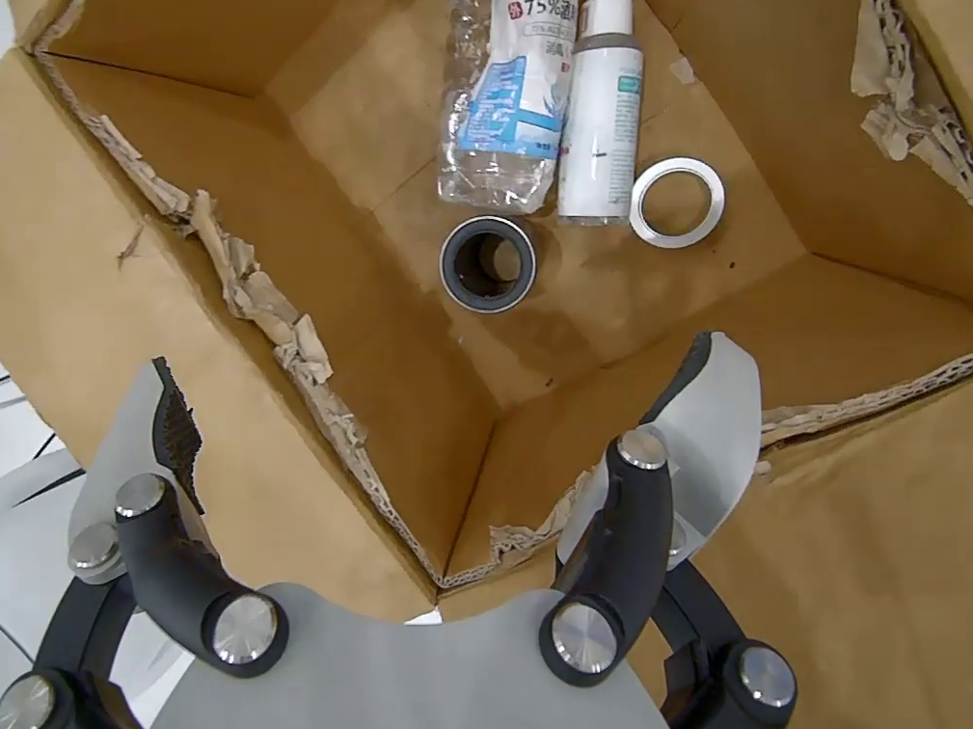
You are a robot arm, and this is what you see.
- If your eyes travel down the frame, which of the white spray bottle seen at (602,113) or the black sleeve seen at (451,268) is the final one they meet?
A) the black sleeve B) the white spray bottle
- A
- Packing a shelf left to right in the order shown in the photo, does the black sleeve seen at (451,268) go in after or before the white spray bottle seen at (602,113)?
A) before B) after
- A
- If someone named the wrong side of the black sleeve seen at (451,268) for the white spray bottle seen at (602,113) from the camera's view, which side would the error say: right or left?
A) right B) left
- B
